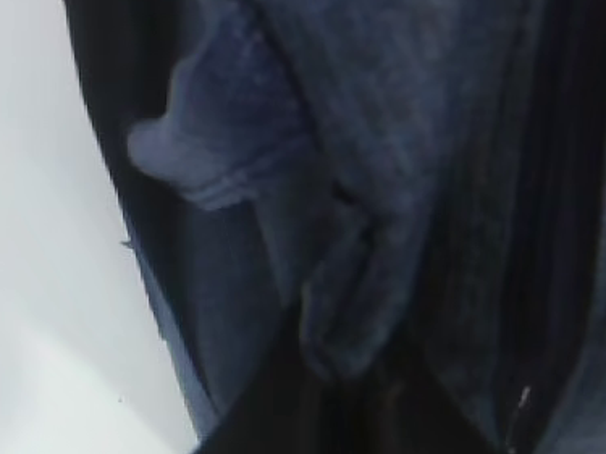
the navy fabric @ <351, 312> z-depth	4.0 inches
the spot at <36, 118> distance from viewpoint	10.9 inches
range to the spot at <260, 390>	3.7 inches
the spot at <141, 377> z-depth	10.3 inches
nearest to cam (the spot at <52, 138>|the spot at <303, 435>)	The spot at <303, 435>
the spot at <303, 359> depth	4.0 inches
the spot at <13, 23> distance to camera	11.1 inches
